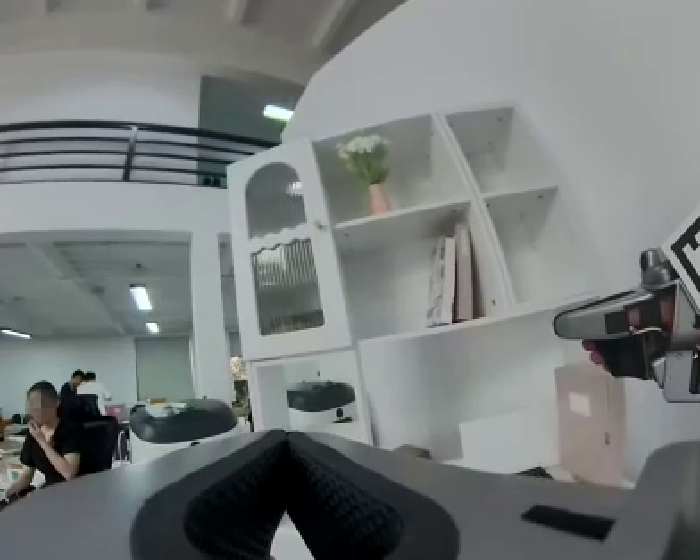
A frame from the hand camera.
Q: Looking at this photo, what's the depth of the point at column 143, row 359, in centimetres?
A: 398.1 centimetres.
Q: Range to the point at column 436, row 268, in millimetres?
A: 830 millimetres.
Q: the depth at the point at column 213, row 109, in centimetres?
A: 301.3 centimetres.
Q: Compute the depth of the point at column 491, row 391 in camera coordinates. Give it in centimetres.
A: 109.0 centimetres.
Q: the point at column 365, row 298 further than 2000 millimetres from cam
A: No.
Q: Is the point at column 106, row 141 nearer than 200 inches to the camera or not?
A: Yes.
